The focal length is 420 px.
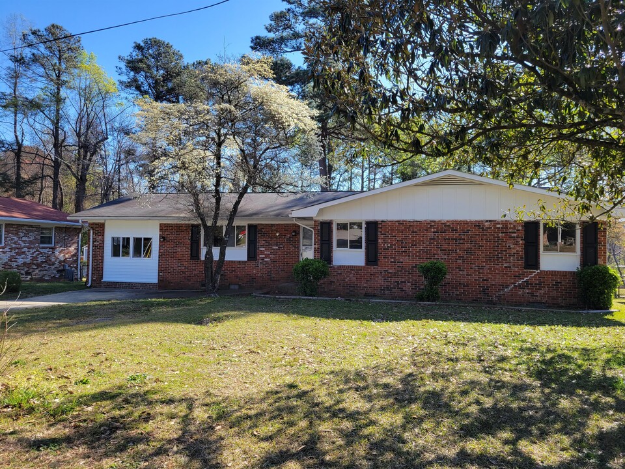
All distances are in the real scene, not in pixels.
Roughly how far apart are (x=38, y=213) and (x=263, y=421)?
2210cm

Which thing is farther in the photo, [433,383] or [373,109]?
[373,109]

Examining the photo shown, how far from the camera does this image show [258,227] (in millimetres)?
16531

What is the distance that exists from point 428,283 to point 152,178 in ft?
29.9

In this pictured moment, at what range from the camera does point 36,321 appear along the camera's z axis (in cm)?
915

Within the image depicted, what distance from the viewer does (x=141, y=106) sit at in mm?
13125

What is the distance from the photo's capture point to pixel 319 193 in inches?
739

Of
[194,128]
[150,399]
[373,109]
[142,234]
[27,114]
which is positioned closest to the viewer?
[150,399]

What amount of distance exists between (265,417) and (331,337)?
3.68 metres

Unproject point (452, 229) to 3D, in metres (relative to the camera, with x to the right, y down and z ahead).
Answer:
(4.45, -0.16, 13.38)

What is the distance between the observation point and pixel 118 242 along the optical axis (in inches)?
696

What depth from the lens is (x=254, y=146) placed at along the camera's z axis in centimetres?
1352

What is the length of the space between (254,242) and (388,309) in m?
6.97

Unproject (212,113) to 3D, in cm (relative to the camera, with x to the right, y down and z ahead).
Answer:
(-308, -372, 1294)

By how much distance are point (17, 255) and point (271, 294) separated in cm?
1369

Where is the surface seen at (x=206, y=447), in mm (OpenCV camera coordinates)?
(-901, 1798, 3551)

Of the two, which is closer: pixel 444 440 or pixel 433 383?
pixel 444 440

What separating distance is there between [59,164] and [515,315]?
3136cm

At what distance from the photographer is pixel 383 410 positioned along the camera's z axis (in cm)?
436

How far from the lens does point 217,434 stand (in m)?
3.78

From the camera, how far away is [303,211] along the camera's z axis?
14117 millimetres

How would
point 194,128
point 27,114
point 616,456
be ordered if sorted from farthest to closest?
point 27,114 > point 194,128 > point 616,456
